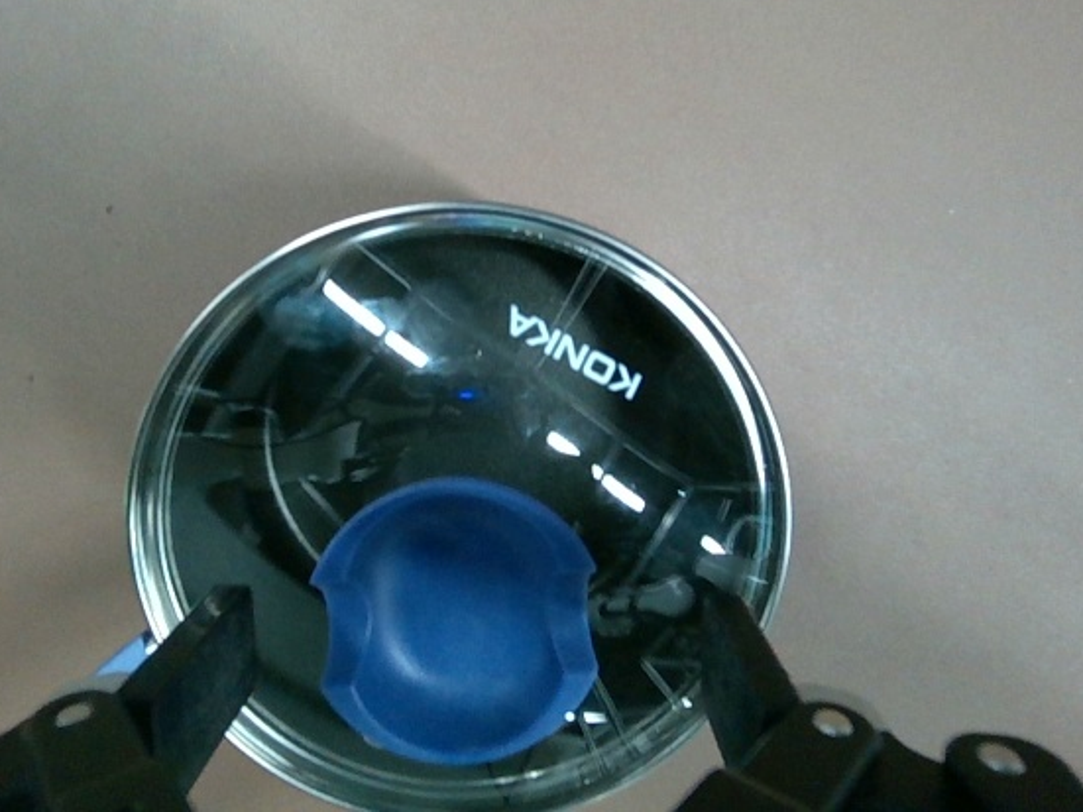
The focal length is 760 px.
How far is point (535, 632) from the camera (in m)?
0.154
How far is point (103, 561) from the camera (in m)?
0.281
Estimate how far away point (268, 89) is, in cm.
25.7
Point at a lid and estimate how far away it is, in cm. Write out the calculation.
Location: (496, 345)
Edge pixels: (130, 507), (787, 507)
Size in the image = 787 - 130 = 657 px
Real size ≈ 16.4 cm
Depth = focal length × real size / size in the image = 760 × 16.4 / 657 = 19.0 cm
